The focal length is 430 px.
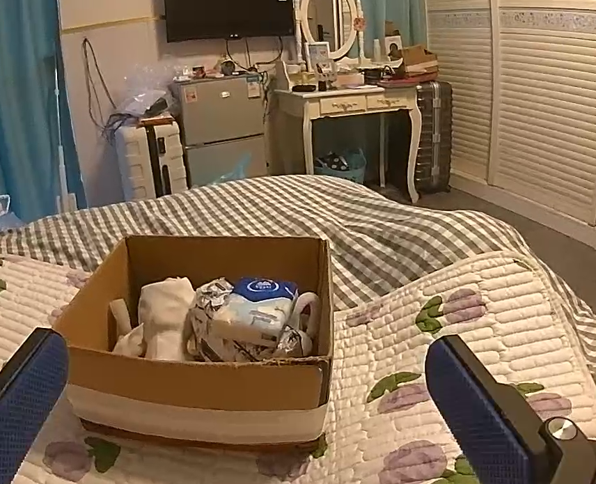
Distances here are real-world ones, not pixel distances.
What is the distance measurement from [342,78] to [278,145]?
1.658 feet

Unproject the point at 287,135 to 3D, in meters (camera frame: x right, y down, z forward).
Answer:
(-0.052, -0.556, 2.208)

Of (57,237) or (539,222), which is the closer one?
(57,237)

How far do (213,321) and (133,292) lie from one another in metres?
0.17

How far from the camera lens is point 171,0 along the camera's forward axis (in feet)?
6.08

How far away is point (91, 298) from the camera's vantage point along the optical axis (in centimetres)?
35.6

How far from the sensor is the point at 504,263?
42.2 cm

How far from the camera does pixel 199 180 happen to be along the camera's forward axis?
77.50 inches

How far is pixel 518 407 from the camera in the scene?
0.257 feet

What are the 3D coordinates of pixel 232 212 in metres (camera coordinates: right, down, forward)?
(-0.110, -0.050, 0.714)

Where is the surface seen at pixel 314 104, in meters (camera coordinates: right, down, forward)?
(0.089, -0.673, 2.039)

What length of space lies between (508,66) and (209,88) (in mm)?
1634

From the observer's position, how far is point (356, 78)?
7.234ft

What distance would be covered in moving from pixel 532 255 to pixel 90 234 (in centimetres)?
62.0

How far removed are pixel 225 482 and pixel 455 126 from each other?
2.69m

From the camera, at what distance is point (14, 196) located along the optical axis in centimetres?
192.3

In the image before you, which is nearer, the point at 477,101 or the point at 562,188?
the point at 562,188

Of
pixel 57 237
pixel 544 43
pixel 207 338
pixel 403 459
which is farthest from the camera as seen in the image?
pixel 544 43

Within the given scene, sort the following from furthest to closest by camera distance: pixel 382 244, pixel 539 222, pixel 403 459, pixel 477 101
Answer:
1. pixel 477 101
2. pixel 539 222
3. pixel 382 244
4. pixel 403 459

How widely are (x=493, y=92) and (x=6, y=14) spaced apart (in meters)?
2.71

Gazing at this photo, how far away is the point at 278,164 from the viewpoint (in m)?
2.27

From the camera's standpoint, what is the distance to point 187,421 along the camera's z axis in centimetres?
30.1

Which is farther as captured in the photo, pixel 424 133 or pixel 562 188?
pixel 424 133
